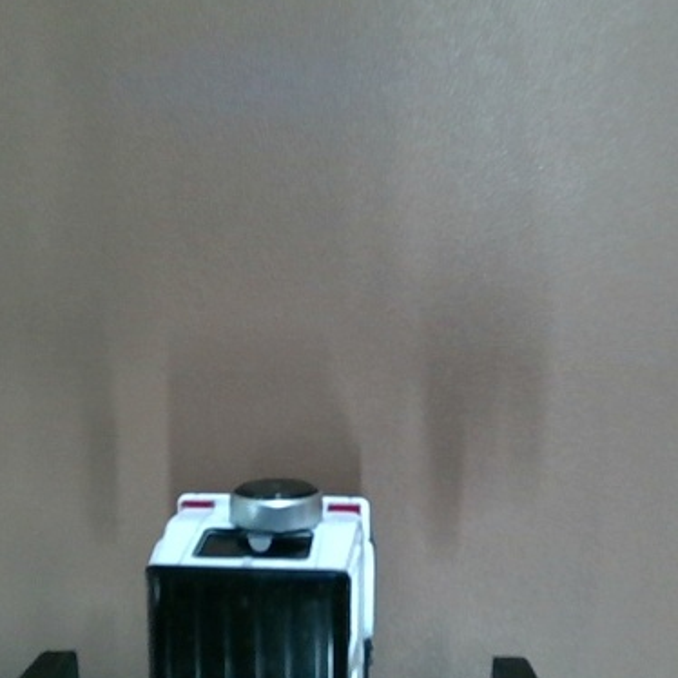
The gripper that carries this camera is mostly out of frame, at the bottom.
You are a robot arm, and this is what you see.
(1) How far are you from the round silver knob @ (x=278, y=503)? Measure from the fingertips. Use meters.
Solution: Estimated at 0.042 m.
